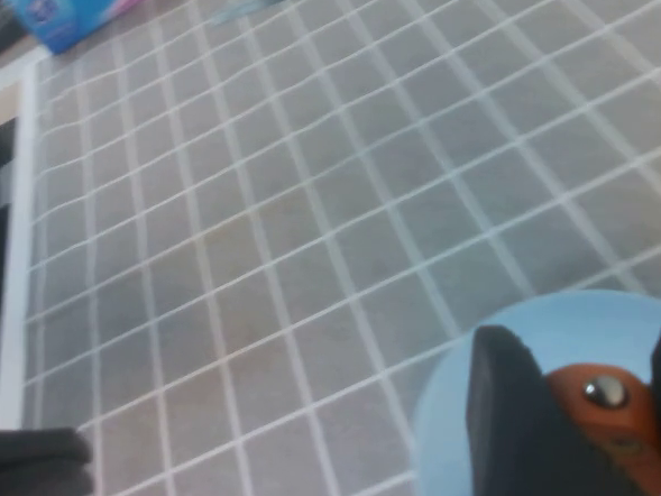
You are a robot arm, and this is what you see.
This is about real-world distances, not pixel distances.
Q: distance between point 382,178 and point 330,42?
146 mm.

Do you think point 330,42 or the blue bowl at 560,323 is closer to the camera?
The blue bowl at 560,323.

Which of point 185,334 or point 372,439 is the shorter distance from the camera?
Point 372,439.

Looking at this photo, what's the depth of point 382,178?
382 mm.

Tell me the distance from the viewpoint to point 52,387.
385 mm.

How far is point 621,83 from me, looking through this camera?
356 mm.

